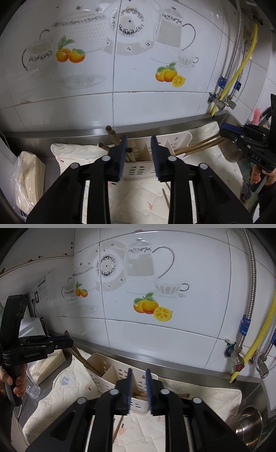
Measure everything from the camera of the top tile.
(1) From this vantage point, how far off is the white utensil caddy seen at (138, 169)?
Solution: 22.4 cm
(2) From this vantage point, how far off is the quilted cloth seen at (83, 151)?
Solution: 25.5 cm
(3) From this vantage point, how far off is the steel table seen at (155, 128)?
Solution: 32.8 cm
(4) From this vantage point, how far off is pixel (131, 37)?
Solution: 17.5 cm
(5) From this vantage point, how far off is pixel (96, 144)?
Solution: 27.6 cm
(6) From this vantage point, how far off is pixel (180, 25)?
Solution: 17.4 cm
